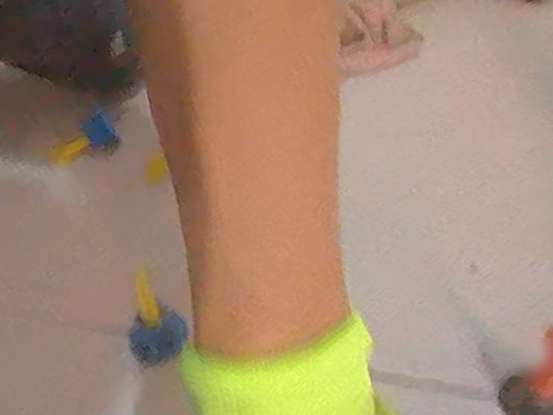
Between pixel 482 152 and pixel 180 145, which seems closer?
pixel 180 145

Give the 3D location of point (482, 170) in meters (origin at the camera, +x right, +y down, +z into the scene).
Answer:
(0.097, -0.017, 0.273)

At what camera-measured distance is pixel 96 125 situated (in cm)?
45.7

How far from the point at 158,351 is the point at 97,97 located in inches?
8.82

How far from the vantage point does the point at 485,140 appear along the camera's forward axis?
9.83 inches

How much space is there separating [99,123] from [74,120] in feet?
0.069

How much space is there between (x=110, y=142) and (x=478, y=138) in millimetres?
297

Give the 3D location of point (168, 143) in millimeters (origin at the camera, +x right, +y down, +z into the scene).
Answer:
(-36, -21, 195)

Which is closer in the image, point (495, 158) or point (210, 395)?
point (210, 395)

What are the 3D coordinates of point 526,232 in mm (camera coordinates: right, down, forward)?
(125, 12, 291)

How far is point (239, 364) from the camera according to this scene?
179 millimetres

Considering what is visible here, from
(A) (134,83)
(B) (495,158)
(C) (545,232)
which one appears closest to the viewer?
(B) (495,158)

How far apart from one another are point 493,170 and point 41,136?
13.76 inches

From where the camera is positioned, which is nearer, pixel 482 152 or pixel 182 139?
pixel 182 139

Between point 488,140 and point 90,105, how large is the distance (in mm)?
321

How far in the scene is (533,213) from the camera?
11.02 inches

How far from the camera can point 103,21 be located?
0.441 m

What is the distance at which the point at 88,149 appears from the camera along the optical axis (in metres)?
0.455

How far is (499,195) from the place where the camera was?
0.281m

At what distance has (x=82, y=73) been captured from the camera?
460 millimetres

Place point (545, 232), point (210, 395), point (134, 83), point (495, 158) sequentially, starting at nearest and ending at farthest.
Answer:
point (210, 395)
point (495, 158)
point (545, 232)
point (134, 83)

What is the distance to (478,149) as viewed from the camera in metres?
0.260
